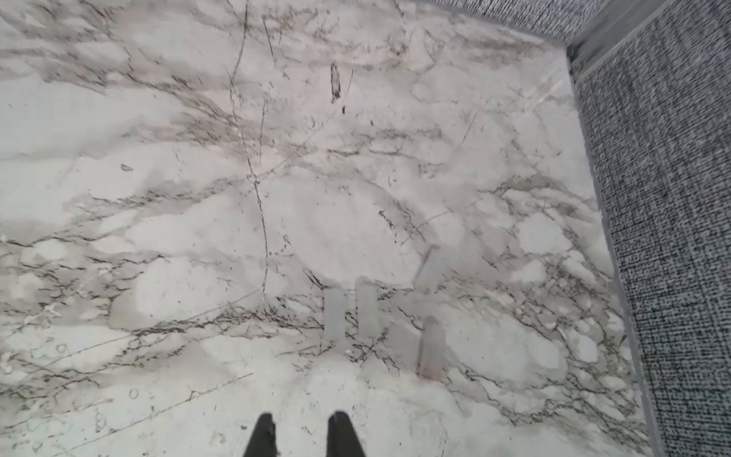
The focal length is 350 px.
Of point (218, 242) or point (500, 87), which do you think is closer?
point (218, 242)

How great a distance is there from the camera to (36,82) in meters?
0.241

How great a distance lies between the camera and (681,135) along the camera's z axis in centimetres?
42.1

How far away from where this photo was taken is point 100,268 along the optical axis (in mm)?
213

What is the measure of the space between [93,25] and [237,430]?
335mm

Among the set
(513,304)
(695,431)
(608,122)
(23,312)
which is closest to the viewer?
(23,312)

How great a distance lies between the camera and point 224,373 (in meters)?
0.220

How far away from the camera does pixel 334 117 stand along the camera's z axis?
33.0 centimetres

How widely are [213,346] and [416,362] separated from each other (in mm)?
150

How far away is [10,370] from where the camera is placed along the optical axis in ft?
0.576

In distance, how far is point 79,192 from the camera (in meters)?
0.225

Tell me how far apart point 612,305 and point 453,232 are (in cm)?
16.3

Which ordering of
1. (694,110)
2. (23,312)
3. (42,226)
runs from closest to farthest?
1. (23,312)
2. (42,226)
3. (694,110)

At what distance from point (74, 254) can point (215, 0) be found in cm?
26.3

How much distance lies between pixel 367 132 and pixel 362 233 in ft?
0.319

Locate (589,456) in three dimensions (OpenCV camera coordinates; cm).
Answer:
(16.7, 16.3, 29.6)

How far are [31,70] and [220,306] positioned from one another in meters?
0.238

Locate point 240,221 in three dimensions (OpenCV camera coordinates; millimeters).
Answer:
(-99, -5, 262)

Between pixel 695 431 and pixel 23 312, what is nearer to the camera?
pixel 23 312

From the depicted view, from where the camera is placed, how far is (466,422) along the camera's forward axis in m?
0.270

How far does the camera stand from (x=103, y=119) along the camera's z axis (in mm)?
250

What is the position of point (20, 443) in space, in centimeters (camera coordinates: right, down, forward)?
(-19.7, 11.5, 16.7)

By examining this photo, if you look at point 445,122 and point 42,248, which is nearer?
point 42,248
